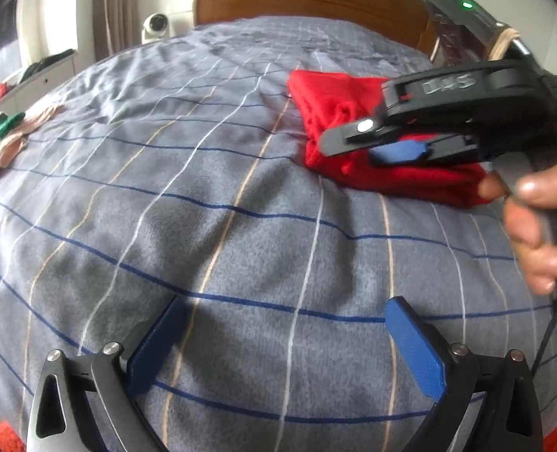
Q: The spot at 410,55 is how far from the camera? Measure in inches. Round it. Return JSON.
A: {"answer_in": 40}
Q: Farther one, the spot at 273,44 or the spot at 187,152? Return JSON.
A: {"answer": "spot at 273,44"}
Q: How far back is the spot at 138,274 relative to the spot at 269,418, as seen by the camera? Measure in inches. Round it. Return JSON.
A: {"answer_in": 1}
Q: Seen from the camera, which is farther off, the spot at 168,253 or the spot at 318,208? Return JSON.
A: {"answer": "spot at 318,208"}
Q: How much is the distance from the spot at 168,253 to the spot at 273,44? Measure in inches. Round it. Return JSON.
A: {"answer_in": 33}
